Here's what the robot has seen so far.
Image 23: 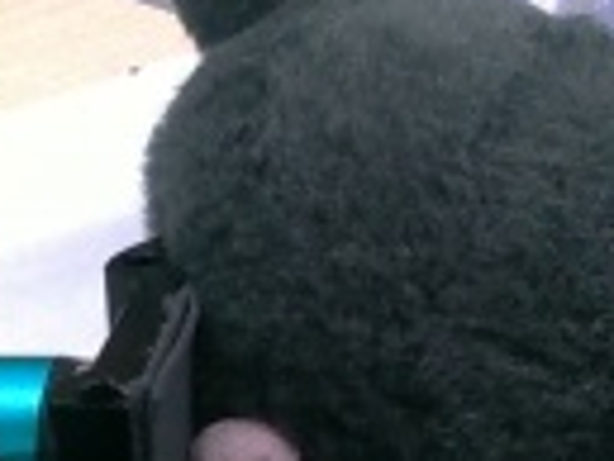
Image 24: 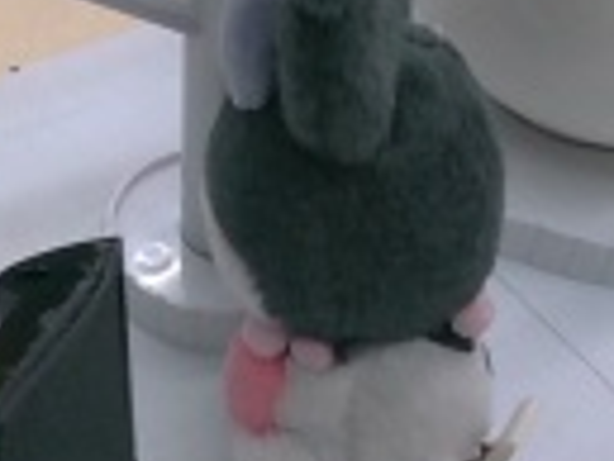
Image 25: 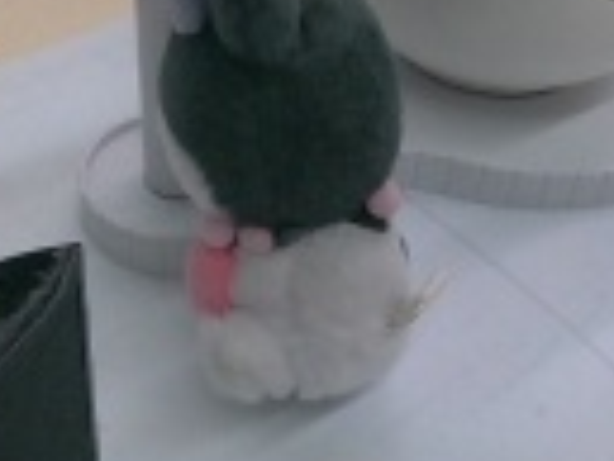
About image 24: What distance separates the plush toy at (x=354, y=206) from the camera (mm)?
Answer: 172 millimetres.
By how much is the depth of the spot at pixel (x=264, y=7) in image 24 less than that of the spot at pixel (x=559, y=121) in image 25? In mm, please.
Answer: 177 millimetres.
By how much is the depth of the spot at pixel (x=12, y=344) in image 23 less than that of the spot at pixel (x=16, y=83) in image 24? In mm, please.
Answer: 63 millimetres.
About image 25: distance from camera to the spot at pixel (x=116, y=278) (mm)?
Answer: 297 millimetres.
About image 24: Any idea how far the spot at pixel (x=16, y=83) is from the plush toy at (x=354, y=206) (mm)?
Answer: 171 millimetres.
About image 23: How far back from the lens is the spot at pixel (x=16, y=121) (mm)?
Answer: 293 millimetres.
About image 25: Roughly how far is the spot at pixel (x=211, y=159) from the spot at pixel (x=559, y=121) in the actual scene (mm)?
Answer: 157 millimetres.
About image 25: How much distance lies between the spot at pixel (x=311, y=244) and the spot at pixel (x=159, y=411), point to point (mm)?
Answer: 62 millimetres.
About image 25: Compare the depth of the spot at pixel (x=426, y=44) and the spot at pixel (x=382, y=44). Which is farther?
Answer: The spot at pixel (x=426, y=44).
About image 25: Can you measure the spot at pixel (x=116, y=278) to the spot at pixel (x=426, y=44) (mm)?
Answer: 117 millimetres.
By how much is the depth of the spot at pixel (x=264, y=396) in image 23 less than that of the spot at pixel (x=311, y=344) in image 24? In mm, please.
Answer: 114 millimetres.
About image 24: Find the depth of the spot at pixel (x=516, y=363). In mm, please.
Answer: 261 millimetres.
